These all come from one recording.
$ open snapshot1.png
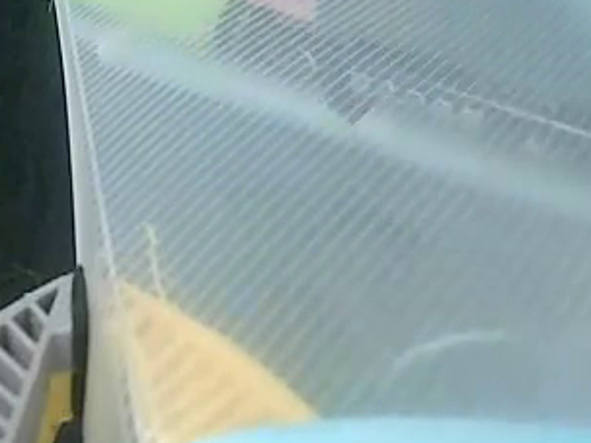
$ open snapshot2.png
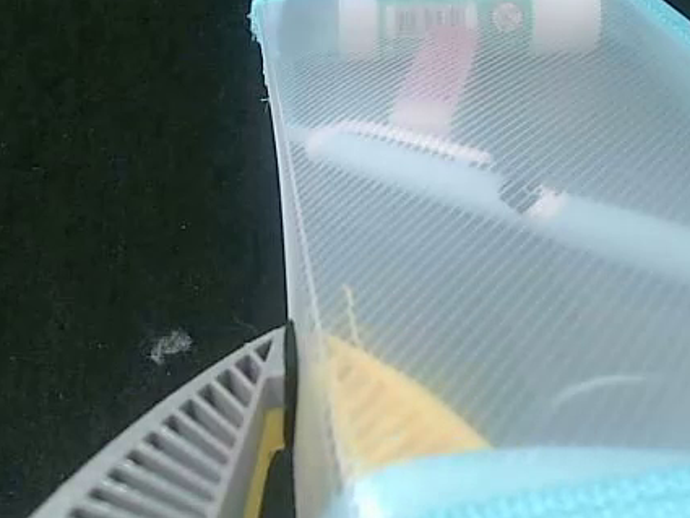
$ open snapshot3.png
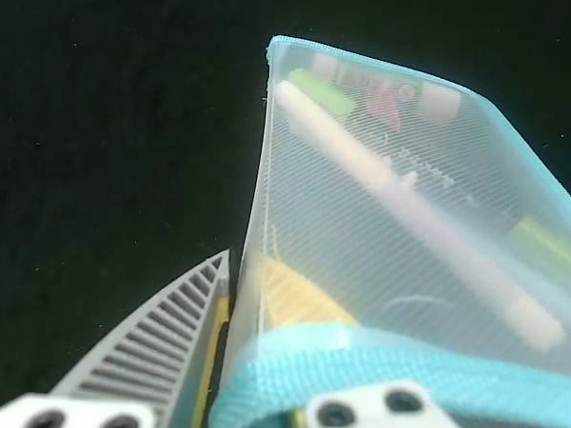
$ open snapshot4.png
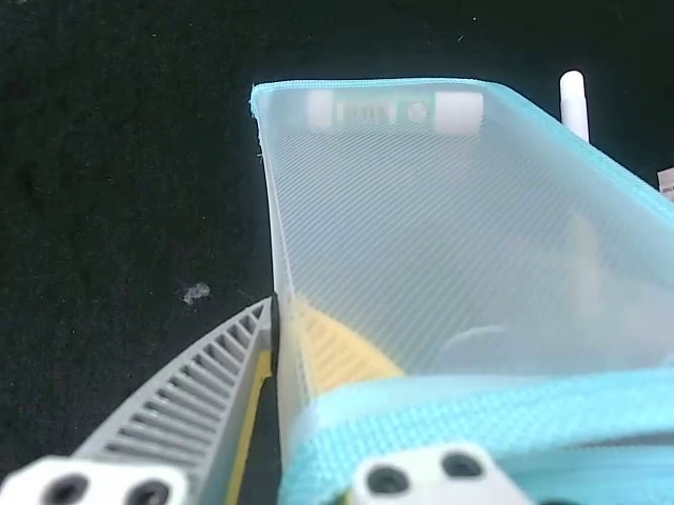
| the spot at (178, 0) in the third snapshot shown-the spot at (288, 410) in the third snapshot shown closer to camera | The spot at (288, 410) in the third snapshot shown |
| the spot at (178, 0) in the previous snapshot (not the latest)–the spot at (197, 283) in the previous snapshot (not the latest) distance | 18 cm |
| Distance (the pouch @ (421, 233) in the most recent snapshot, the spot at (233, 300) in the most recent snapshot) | 10 cm |
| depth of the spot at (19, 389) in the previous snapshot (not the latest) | 22 cm |
